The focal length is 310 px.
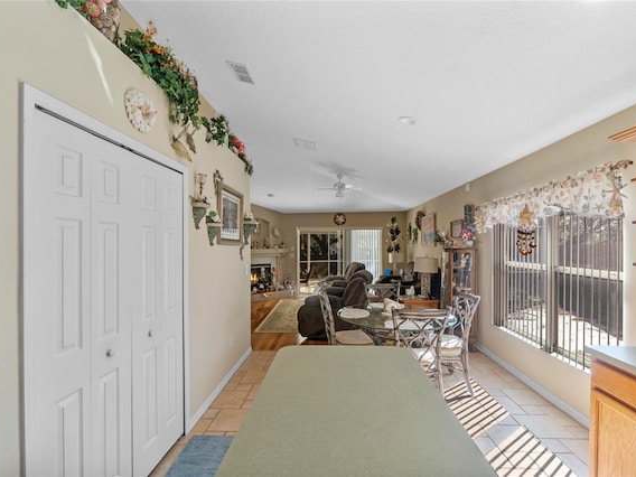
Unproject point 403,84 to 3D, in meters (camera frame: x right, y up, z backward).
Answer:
(0.59, 1.05, -2.11)

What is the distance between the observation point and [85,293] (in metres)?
1.45

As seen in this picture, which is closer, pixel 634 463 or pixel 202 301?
pixel 634 463

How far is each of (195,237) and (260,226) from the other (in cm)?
628

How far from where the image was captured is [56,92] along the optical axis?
4.17 feet

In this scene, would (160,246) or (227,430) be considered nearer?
(160,246)

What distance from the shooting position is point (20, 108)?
1.12 meters

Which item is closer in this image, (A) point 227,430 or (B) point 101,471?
(B) point 101,471

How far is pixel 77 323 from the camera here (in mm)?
1405

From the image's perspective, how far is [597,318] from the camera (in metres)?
2.38

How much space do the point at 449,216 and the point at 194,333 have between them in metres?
4.38

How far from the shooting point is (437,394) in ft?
3.15

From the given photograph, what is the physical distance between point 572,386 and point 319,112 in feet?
10.5

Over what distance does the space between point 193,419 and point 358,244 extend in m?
7.31

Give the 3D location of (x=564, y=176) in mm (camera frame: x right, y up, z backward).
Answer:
(2126, 535, -2621)

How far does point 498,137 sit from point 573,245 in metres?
1.14

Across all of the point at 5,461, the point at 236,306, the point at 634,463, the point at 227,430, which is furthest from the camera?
the point at 236,306

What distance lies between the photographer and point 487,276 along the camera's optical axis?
3.99 meters

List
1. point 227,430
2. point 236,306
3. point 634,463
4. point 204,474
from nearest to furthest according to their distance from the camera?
point 634,463
point 204,474
point 227,430
point 236,306

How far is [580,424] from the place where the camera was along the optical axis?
241 centimetres

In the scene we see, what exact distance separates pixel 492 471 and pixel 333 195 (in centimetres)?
680

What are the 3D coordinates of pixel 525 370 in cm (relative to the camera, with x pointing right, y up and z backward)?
(216, -136, -317)

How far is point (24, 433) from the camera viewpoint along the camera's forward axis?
1138 millimetres
